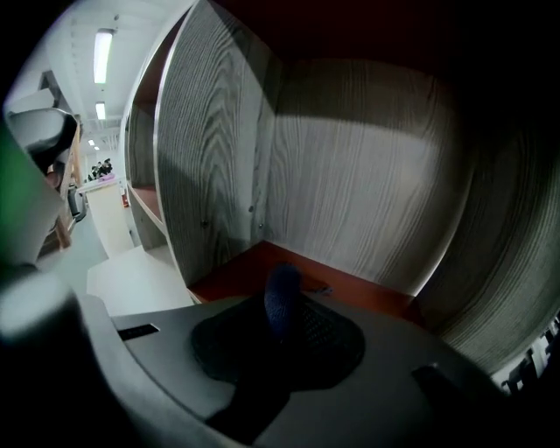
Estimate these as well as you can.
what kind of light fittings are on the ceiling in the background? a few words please long white strip lights
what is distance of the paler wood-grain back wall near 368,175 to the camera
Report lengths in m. 0.121 m
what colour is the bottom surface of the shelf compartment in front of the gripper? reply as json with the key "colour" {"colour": "red-brown"}
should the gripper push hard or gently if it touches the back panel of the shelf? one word gently
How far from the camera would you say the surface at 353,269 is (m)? 0.162 m
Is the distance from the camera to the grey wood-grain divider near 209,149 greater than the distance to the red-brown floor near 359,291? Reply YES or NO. NO
